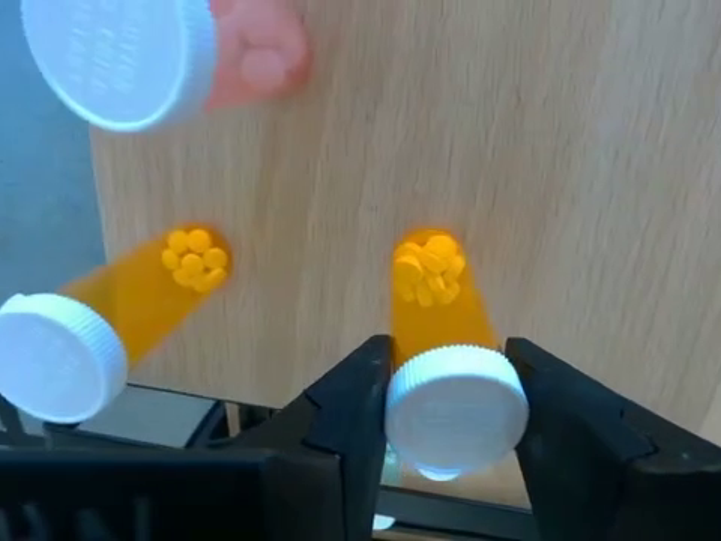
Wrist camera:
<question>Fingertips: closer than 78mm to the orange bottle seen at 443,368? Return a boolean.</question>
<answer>true</answer>
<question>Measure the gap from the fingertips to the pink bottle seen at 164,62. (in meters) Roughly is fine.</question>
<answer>approximately 0.08m</answer>
